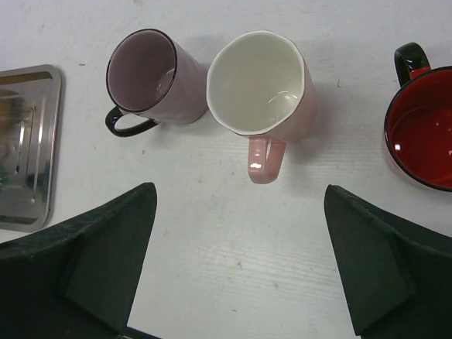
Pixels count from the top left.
1. How far is the black loop handle at (410, 56) from where the fingertips are?
179 mm
2. How far is the glossy red ceramic mug at (439, 129) from where the fingertips are?
228 mm
